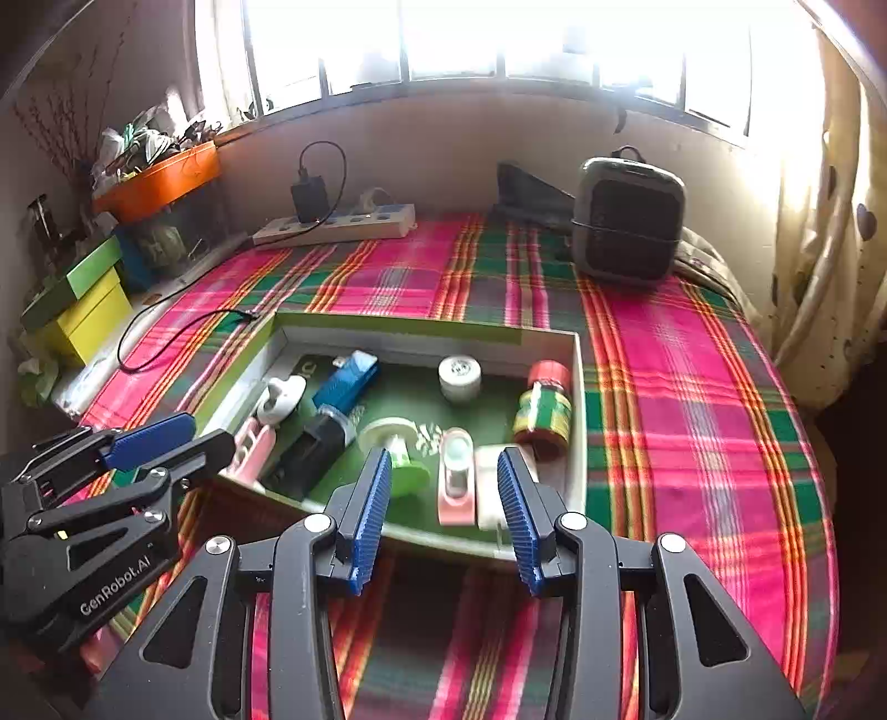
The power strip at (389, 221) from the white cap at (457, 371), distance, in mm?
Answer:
294
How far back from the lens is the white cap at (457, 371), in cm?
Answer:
21.9
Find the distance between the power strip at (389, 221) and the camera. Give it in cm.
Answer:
41.9
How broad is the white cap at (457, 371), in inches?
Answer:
1.0
